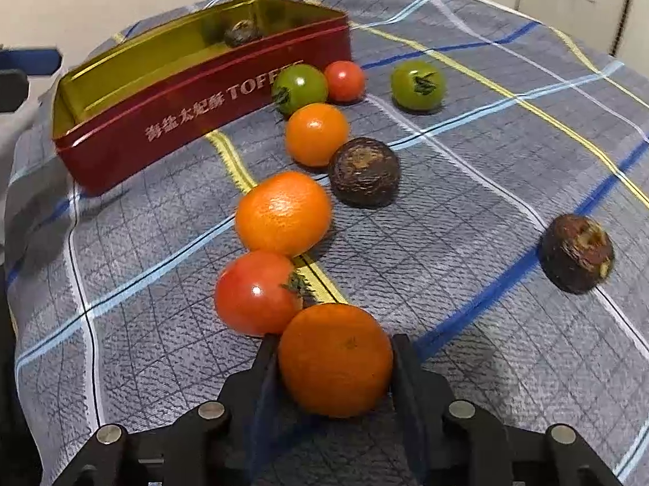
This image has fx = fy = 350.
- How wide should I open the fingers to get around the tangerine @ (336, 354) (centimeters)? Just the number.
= 3
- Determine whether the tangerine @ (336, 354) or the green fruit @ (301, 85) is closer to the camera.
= tangerine
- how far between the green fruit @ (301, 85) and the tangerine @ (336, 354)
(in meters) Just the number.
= 0.17
